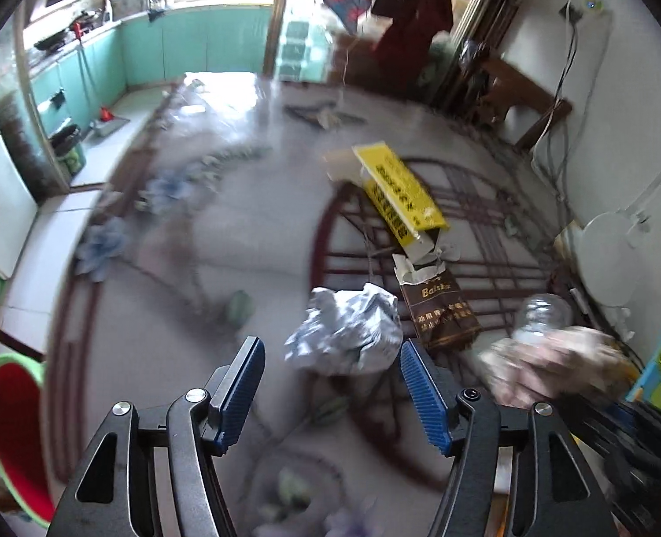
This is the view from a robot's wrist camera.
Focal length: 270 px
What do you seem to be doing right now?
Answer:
I seem to be reaching with my open gripper toward the crumpled silver foil, probably to pick it up.
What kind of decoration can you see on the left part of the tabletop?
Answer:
It has a floral pattern with bluish flowers and green leaves.
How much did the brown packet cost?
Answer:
I can't tell what the brown packet cost from this photo.
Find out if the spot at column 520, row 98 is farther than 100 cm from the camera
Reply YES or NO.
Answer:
NO.
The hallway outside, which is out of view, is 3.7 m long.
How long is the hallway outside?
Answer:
The hallway outside is 3.7 m long.
